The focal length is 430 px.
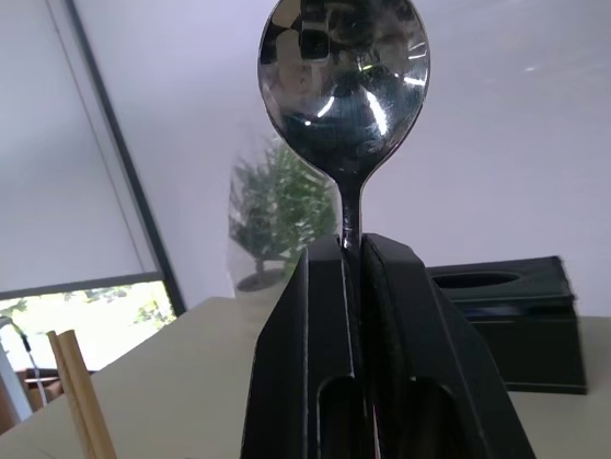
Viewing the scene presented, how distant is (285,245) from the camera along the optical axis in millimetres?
594

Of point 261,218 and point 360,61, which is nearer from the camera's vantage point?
point 360,61

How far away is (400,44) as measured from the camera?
0.333 ft

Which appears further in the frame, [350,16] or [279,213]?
[279,213]

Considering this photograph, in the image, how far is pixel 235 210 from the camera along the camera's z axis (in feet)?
2.205

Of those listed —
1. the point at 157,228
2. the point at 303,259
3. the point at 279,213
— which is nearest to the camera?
the point at 303,259

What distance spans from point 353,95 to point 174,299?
1212mm

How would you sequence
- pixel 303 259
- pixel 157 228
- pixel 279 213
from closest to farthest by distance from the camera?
pixel 303 259 < pixel 279 213 < pixel 157 228

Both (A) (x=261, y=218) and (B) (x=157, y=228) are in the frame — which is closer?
(A) (x=261, y=218)

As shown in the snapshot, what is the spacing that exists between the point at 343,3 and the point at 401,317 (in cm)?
7.5

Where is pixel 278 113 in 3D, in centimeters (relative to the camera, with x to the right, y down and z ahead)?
(-0.6, -2.8, 10.4)

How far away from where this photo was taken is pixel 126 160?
3.598 ft

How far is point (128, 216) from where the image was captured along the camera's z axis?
1.163 m

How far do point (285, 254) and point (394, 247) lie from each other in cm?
50.8

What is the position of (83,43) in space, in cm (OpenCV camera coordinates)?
(-53.9, -45.3, 101.4)

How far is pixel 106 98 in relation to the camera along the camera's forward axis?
1050mm

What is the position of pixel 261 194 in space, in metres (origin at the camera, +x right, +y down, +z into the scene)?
(-0.063, -0.049, 0.612)

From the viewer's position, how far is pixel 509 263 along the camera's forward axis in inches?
18.62

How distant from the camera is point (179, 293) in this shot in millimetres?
1218

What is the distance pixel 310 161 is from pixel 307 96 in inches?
0.62

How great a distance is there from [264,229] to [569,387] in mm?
392

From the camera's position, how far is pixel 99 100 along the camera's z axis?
3.447ft

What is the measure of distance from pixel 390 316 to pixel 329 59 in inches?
2.52
